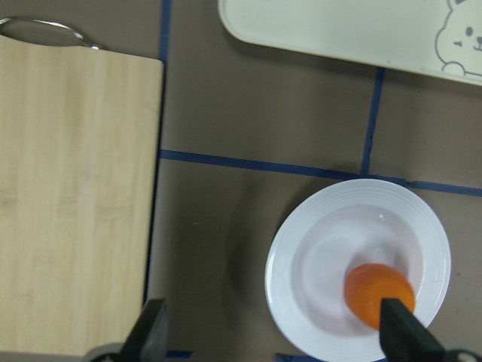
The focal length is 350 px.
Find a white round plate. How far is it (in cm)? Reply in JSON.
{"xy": [355, 222], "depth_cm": 43.5}
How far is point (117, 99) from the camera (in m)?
0.386
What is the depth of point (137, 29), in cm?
39.1
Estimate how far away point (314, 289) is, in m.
0.433
